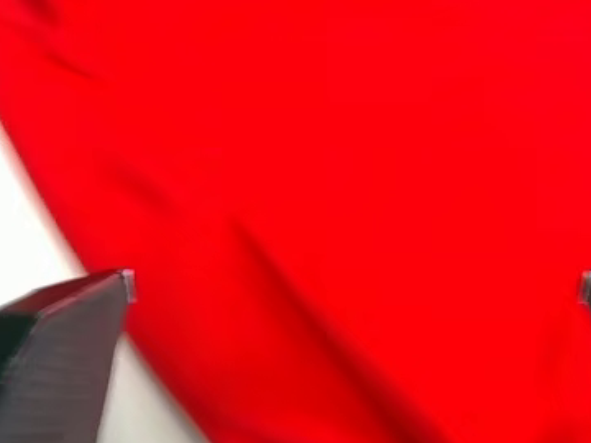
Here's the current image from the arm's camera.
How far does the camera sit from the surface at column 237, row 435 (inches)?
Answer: 6.9
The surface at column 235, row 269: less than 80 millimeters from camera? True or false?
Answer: false
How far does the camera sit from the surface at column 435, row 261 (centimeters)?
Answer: 20.2
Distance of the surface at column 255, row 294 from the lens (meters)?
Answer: 0.197
